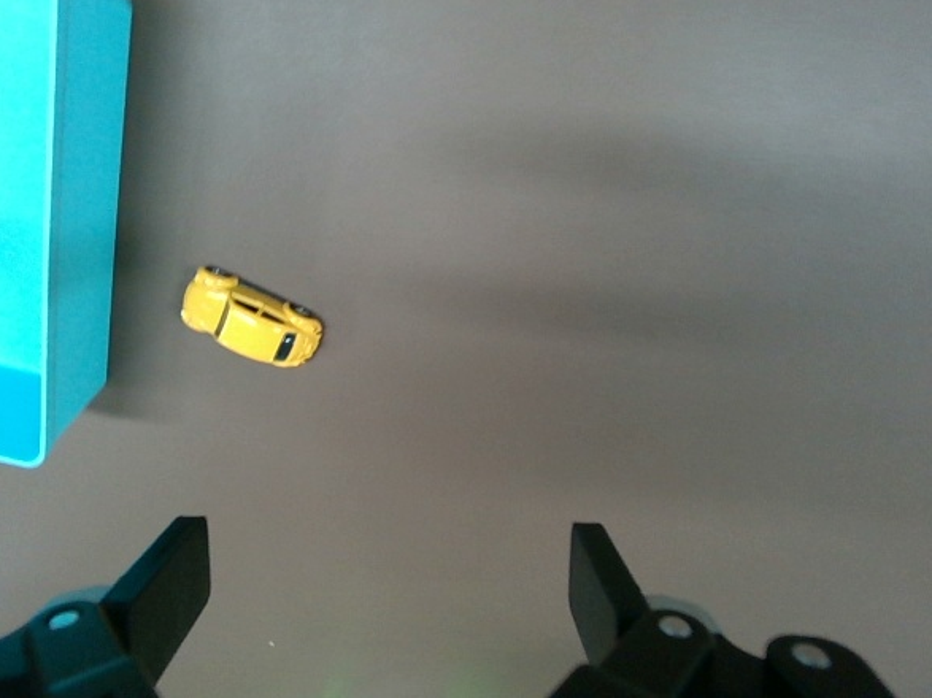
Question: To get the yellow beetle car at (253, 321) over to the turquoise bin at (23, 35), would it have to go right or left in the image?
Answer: left

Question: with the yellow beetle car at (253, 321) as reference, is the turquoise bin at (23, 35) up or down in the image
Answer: up

